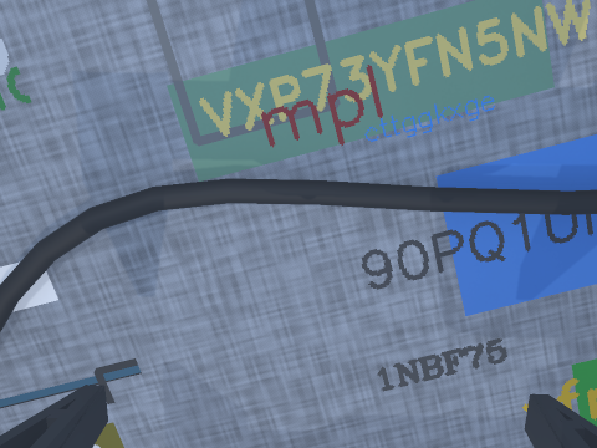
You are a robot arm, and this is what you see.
<question>What's the depth to the spot at pixel (351, 260)?</question>
<answer>Around 15.4 centimeters.</answer>
<question>Give the depth of the spot at pixel (71, 8) relative to the camera.</question>
<answer>Around 13.9 centimeters.</answer>
<question>Check whether the distance from the camera to the spot at pixel (343, 428) exceeds 30 centimeters.</question>
<answer>No.</answer>
<question>Tell me the distance from the viewpoint to the spot at pixel (202, 92).</question>
<answer>Around 14.3 centimeters.</answer>
<question>Work out how far the spot at pixel (193, 123) is from the camera's viewpoint.</question>
<answer>Around 14.5 centimeters.</answer>
